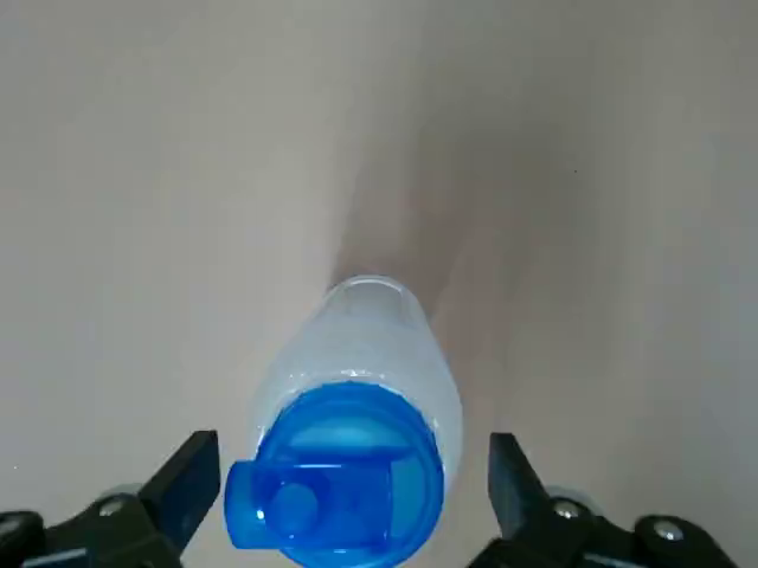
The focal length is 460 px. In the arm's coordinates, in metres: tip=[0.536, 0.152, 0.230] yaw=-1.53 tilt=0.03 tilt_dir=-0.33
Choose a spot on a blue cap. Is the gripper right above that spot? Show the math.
Blue cap: pixel (338, 490)
Going straight down, the gripper lands at: (356, 439)
Gap right in the picture ≈ -0.005 m
Gap up in the picture ≈ -0.010 m
Picture right, in the arm's axes = (cos(yaw), sin(yaw)) = (cos(-1.53), sin(-1.53)) = (0.041, -0.999)
Picture up, in the arm's axes = (-sin(yaw), cos(yaw)) = (0.999, 0.041)
Move = gap right × picture right + gap up × picture up = -0.005 × (0.041, -0.999) + (-0.010) × (0.999, 0.041) = (-0.010, 0.005) m
New position = tip + move = (0.536, 0.152) + (-0.010, 0.005) = (0.526, 0.157) m
Length of the move = √((-0.010)² + 0.005²) = 0.011 m
Lined up (within 0.02 m)? 0.011 < 0.02, so yes
